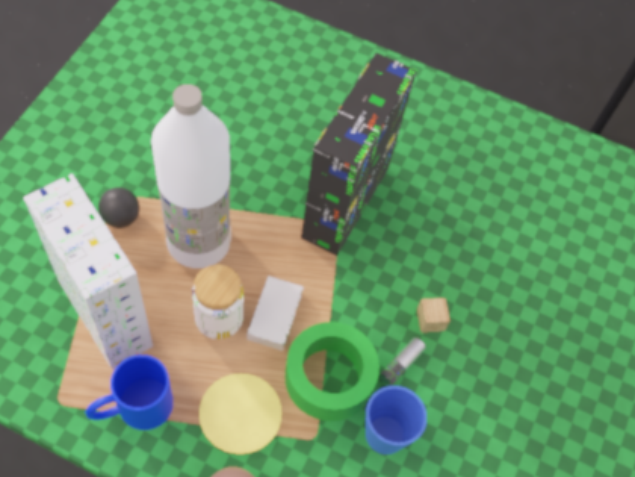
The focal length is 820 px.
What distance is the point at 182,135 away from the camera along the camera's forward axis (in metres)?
0.890

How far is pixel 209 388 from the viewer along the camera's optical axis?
1.028 m

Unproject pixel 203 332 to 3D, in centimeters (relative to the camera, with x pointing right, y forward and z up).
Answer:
(-14.9, 105.7, -12.2)

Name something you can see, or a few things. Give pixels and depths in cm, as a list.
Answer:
- box (91, 270): 86.8 cm
- bottle (194, 180): 93.0 cm

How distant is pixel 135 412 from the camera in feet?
3.074

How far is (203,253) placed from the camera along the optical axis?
3.547 feet

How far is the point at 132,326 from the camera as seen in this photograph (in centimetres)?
96.8

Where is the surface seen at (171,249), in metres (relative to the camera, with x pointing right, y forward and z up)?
(-0.199, 1.101, -0.015)

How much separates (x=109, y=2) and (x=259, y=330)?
5.320 feet

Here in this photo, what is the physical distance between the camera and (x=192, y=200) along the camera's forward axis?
0.966 m

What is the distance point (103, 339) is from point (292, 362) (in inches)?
9.08

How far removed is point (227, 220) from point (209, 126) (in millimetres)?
190

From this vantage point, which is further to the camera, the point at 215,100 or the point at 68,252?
the point at 215,100

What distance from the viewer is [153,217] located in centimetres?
114.8

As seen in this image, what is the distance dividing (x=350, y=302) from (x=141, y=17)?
59.8 cm

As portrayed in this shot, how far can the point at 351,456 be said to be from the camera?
100.7 centimetres
